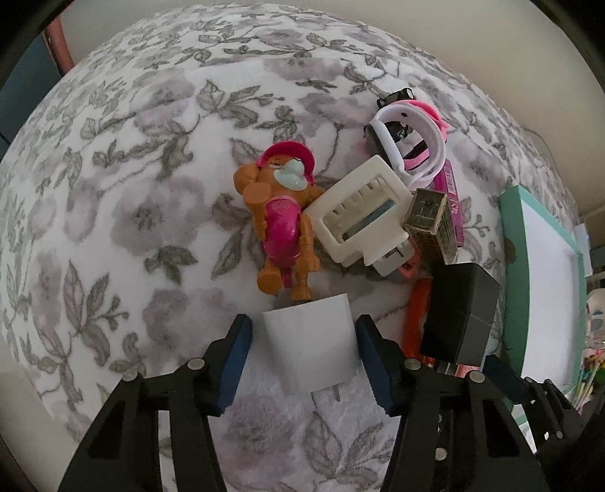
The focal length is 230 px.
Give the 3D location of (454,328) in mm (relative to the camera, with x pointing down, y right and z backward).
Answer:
(32, 72, -88)

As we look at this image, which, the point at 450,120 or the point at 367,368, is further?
the point at 450,120

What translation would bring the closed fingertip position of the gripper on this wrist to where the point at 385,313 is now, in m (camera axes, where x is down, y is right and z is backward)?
(-0.003, 0.052, -0.003)

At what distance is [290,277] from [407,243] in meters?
0.060

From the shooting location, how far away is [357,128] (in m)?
0.163

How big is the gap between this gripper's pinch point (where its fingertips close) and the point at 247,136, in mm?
131

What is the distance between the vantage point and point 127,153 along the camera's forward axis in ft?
0.438

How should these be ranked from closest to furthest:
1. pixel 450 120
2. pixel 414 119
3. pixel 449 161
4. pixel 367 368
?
pixel 367 368, pixel 414 119, pixel 449 161, pixel 450 120

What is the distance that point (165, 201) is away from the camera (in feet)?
0.425

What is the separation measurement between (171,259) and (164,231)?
0.062 ft

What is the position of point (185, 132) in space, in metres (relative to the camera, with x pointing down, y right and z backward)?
(-0.098, -0.090, -0.143)

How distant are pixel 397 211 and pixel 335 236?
0.033 meters

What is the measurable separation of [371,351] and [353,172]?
0.084 metres

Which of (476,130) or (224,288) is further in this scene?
(476,130)

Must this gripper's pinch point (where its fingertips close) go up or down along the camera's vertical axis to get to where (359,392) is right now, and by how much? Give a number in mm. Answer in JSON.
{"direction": "down", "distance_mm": 44}

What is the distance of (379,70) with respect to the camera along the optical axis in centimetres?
17.7

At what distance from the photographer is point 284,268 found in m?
0.108

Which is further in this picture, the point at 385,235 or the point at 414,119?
the point at 414,119

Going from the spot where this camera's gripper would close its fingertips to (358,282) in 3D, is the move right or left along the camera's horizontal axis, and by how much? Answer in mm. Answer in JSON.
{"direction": "right", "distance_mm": 34}

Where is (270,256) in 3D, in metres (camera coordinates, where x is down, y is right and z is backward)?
(-0.002, -0.014, -0.105)

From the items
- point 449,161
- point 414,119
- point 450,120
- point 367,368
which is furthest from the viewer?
point 450,120

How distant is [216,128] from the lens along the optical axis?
147 mm

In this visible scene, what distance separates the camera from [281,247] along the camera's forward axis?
100mm

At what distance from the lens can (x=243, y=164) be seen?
0.142m

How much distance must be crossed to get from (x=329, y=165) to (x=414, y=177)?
0.203ft

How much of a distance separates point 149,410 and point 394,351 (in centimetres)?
9.8

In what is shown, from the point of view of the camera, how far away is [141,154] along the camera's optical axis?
135mm
